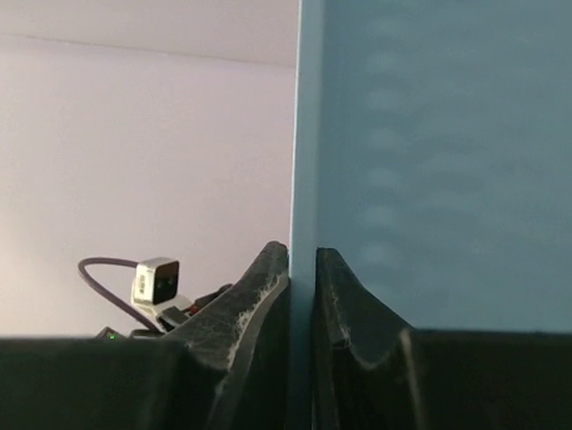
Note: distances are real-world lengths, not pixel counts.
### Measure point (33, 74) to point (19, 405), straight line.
43.3 inches.

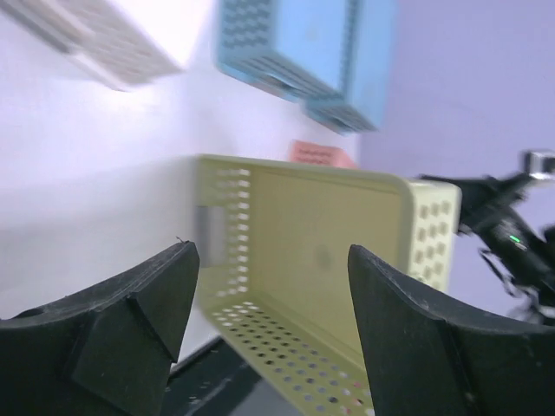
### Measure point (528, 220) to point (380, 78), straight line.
17.3 inches.

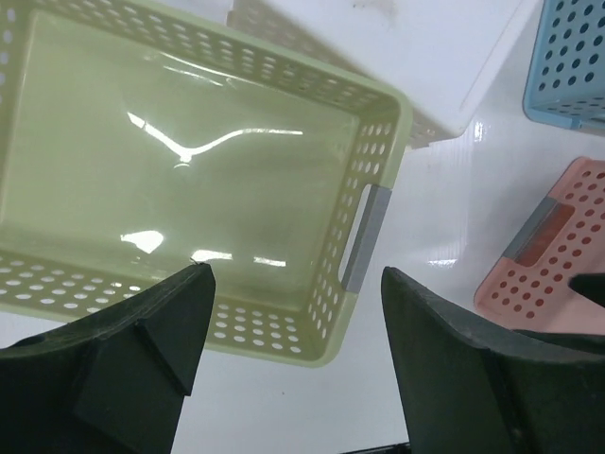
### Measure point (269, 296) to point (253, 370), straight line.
3.2 inches.

